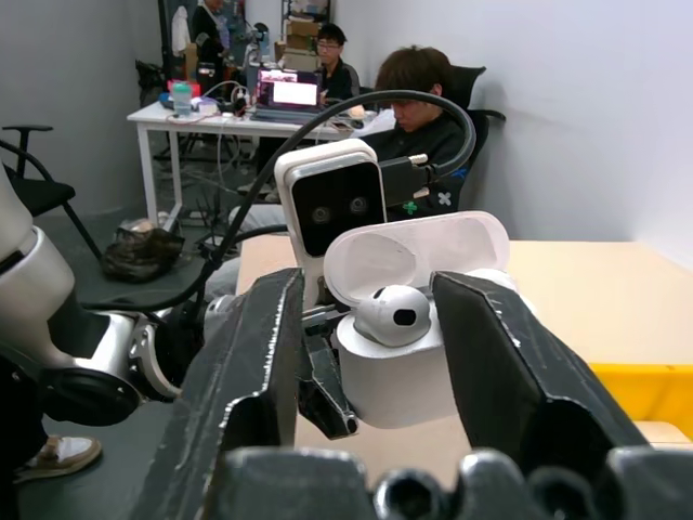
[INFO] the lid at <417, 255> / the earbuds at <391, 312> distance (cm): 3.6
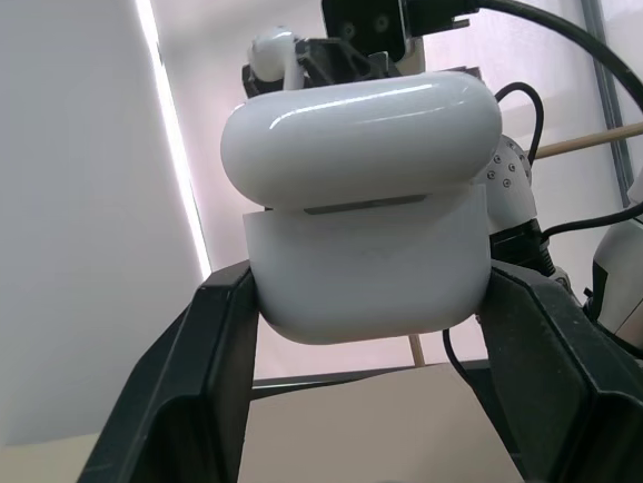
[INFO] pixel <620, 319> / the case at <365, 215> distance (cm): 27.9
